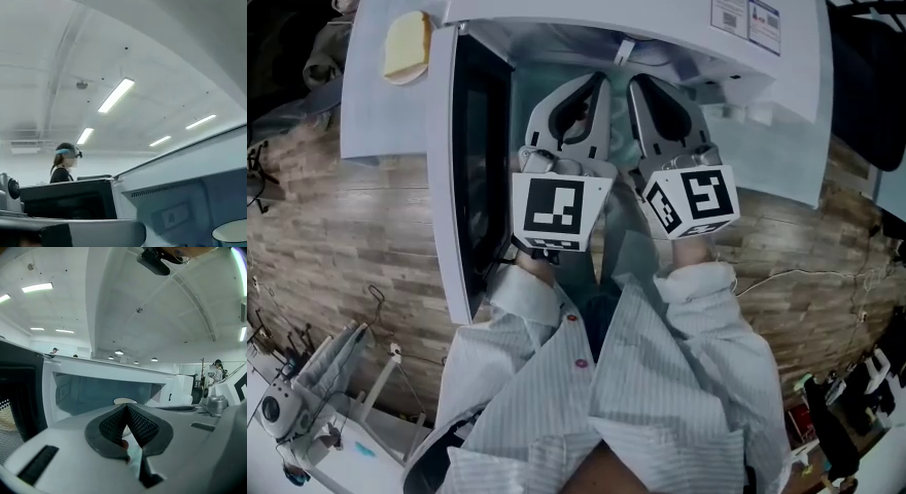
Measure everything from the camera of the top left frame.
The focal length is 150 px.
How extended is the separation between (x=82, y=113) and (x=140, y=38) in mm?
2883

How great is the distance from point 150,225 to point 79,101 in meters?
4.431

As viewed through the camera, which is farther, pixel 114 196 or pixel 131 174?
pixel 114 196

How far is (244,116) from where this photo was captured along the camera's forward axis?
378.1 centimetres

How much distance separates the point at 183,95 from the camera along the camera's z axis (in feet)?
14.168

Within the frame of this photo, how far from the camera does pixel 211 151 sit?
0.098 metres

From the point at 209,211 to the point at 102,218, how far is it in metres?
0.281

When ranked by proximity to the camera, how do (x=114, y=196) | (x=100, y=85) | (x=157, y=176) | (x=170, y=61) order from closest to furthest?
1. (x=157, y=176)
2. (x=114, y=196)
3. (x=170, y=61)
4. (x=100, y=85)

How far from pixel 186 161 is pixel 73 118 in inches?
207.84

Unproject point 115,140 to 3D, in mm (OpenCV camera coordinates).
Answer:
(-323, 655, 6284)

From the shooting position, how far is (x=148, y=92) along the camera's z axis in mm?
4246

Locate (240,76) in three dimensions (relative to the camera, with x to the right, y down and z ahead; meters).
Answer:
(1.736, -0.913, 1.954)

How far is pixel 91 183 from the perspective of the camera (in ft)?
0.811

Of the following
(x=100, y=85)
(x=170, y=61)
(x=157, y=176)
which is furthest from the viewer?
(x=100, y=85)

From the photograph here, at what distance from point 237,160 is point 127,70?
363.7cm

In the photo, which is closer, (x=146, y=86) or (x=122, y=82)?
(x=122, y=82)

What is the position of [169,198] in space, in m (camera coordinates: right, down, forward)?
(0.090, 0.161, 0.290)

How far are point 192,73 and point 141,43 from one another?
4.828 feet

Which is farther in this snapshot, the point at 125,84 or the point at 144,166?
the point at 125,84

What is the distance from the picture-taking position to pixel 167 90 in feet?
13.592

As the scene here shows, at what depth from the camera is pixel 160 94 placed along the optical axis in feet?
14.126

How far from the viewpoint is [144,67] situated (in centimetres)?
344.5

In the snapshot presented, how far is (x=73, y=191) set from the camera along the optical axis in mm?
231
